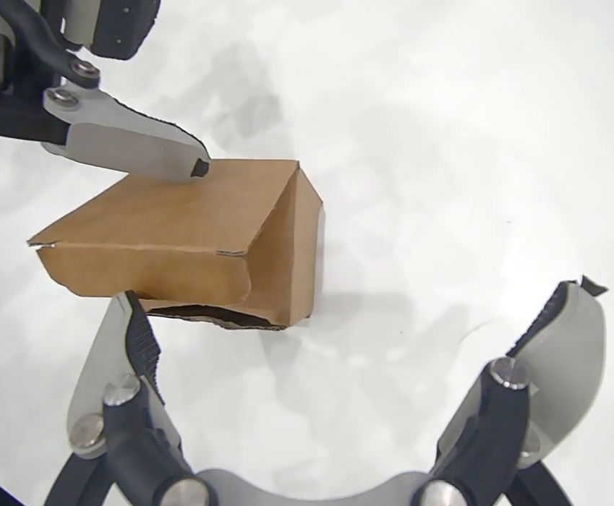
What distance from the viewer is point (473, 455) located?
65 millimetres

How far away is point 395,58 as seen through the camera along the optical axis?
0.814ft

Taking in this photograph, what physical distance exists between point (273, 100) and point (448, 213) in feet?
0.502

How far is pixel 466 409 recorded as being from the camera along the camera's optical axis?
0.259 feet

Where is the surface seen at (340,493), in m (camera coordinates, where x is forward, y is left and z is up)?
(0.239, -0.022, -0.173)

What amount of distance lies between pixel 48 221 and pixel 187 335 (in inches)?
5.99

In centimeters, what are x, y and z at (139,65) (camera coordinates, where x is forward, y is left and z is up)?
(28.4, 13.4, 15.0)

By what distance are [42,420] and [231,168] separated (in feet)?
0.915

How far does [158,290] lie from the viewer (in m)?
0.127

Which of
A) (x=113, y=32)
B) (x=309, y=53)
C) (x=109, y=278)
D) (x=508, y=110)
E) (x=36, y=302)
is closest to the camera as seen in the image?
(x=109, y=278)

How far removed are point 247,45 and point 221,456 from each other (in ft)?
1.021

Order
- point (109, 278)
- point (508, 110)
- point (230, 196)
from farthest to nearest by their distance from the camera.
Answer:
point (508, 110) → point (230, 196) → point (109, 278)

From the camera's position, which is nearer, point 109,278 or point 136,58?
point 109,278

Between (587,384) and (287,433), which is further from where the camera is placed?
(287,433)

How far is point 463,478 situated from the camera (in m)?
0.061

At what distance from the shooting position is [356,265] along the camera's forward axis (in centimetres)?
24.6

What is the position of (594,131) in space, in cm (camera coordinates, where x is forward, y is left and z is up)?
(22.1, -19.7, 8.5)

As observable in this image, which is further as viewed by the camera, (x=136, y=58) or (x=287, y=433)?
(x=136, y=58)

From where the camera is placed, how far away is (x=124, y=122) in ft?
0.436

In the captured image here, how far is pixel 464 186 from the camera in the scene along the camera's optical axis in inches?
9.28

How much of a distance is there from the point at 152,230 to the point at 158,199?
0.030m

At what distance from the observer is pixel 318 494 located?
0.793ft

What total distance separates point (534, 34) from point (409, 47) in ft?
0.288
